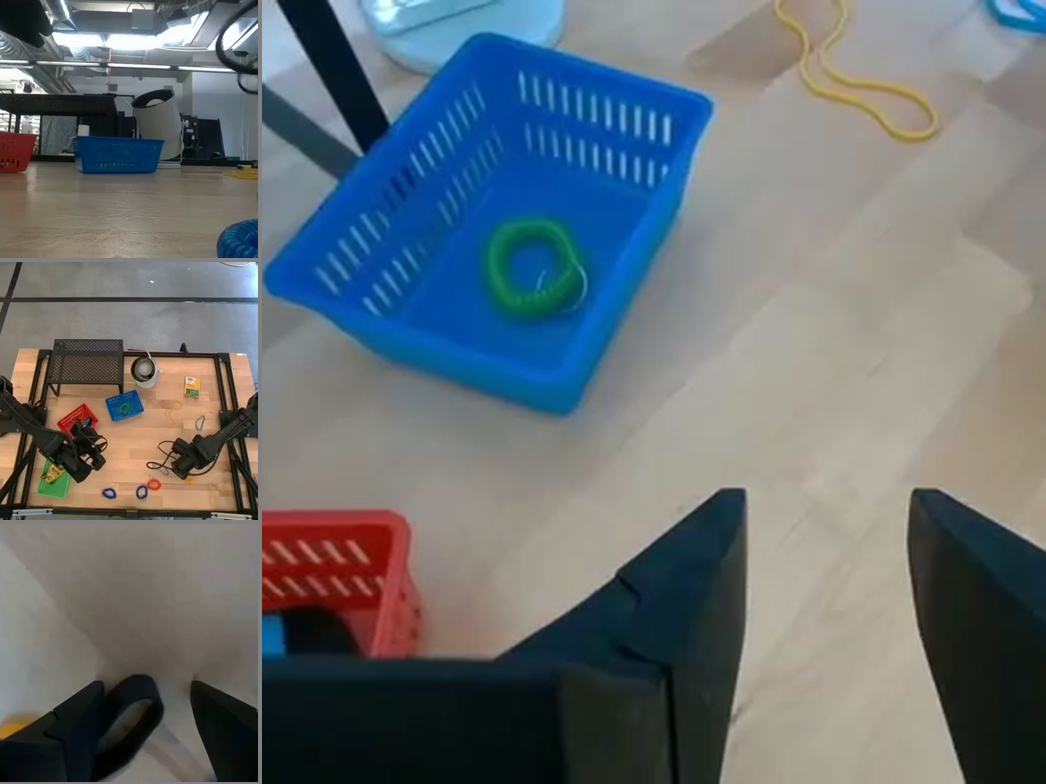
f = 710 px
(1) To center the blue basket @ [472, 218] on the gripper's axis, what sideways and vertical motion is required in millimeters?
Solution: left: 145, up: 23
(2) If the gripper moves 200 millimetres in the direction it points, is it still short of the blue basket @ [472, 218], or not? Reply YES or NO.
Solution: YES
